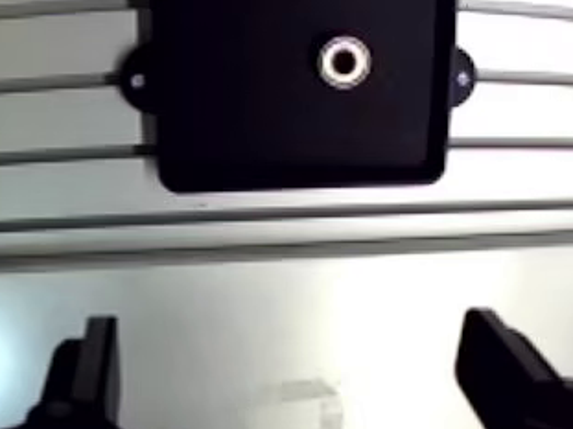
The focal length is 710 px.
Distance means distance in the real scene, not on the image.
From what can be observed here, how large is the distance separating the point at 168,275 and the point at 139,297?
0.090 feet

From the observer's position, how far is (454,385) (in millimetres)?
584

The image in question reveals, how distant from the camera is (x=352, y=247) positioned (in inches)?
20.55

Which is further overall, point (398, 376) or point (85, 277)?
point (398, 376)

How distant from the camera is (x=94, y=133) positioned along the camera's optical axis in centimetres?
45.6

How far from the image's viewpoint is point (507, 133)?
51.2 centimetres

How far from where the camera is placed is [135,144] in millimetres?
468

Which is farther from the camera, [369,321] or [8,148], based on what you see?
[369,321]

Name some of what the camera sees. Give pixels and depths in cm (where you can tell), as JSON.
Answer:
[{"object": "small silver ring bearing", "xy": [347, 59]}, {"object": "smooth plate", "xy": [128, 319]}, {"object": "black tray", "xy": [240, 116], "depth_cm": 46.0}]

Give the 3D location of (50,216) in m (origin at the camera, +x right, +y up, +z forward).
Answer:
(-0.163, -0.001, 0.472)

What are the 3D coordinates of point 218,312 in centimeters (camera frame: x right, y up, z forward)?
(-5.0, -7.2, 51.4)

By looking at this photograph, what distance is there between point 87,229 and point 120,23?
14.6 cm

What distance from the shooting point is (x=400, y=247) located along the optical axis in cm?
52.8

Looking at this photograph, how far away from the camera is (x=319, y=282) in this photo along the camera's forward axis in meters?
0.521

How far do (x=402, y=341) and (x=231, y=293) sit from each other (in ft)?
0.485

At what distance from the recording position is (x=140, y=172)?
1.550 feet

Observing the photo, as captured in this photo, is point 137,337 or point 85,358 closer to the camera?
point 85,358

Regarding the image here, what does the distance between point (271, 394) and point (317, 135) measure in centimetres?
21.3
